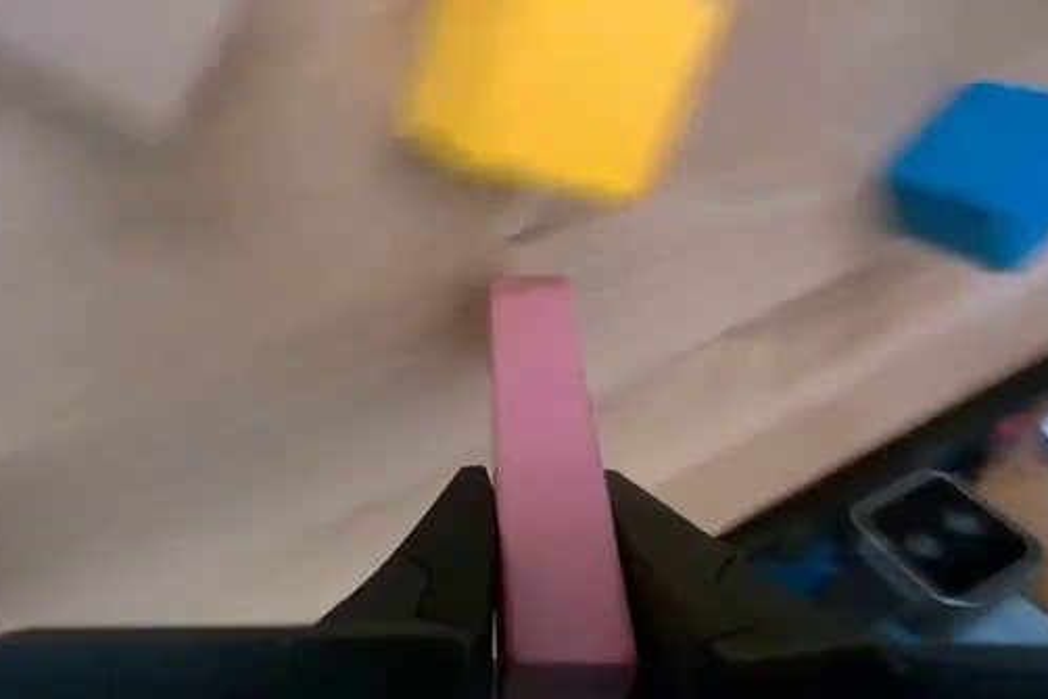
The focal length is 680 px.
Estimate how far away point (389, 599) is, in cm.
6.4
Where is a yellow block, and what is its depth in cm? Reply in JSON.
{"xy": [558, 86], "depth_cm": 8.8}
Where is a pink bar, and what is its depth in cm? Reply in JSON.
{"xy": [535, 397], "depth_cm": 10.2}
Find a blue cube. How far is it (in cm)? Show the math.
Location: (996, 167)
Opposite edges: (981, 266), (1007, 85)
Span in the image = √((1007 - 981)² + (266 - 85)²) = 183 px
Real span ≈ 4.2 cm
Depth = focal length × real span / span in the image = 680 × 4.2 / 183 = 15.6 cm
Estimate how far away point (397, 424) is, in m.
0.153
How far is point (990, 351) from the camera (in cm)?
27.1
